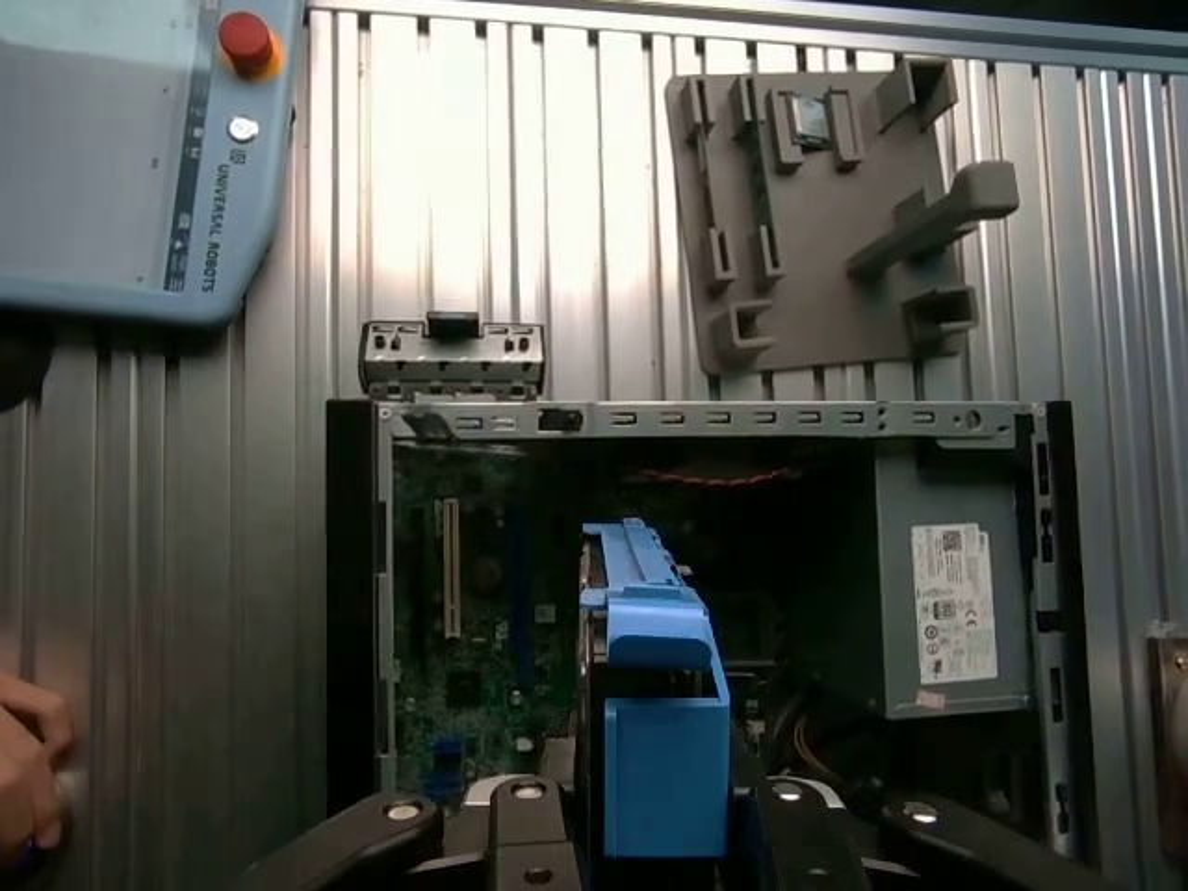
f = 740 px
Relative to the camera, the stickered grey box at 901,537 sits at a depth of 14.3 inches.
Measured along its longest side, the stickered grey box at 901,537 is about 4.6 inches.
